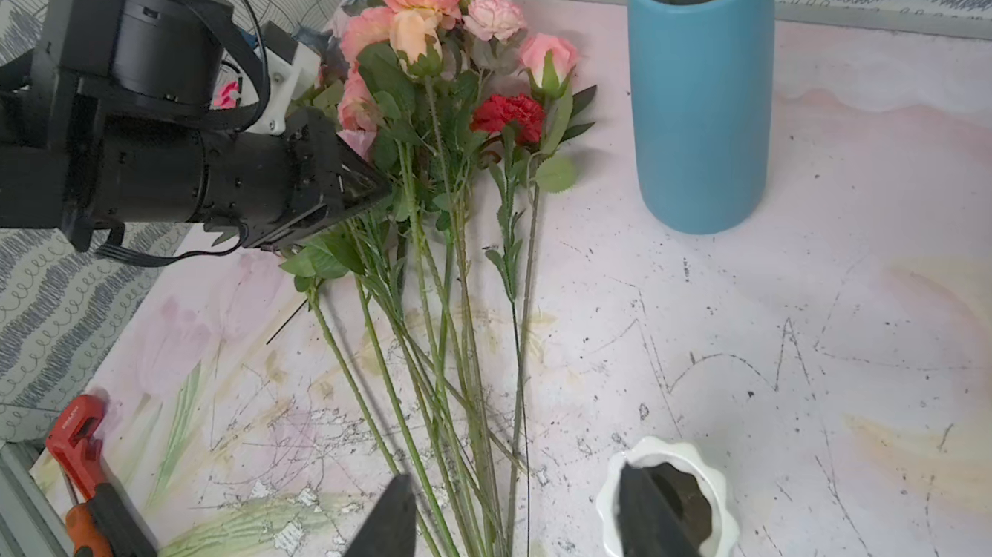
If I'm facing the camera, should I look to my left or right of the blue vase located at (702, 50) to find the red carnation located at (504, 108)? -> Right.
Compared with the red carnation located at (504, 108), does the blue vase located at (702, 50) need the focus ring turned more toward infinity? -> No.
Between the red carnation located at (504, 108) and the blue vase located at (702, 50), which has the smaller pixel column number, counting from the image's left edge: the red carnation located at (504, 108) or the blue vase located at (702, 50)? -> The red carnation.
